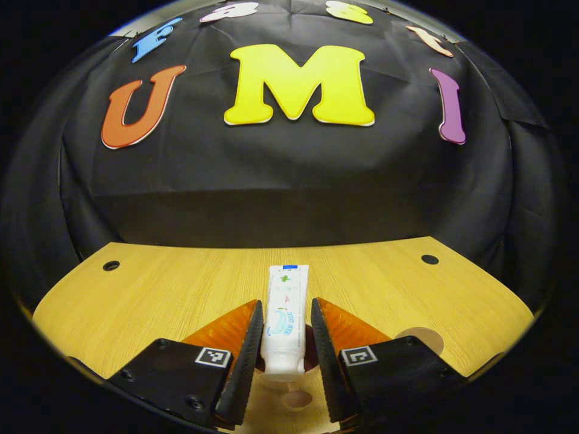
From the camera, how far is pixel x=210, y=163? 374 mm
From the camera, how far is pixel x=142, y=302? 222 mm
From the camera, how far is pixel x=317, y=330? 97 mm
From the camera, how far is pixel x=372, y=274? 343 mm
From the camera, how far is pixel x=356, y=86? 337 mm
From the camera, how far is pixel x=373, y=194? 427 mm
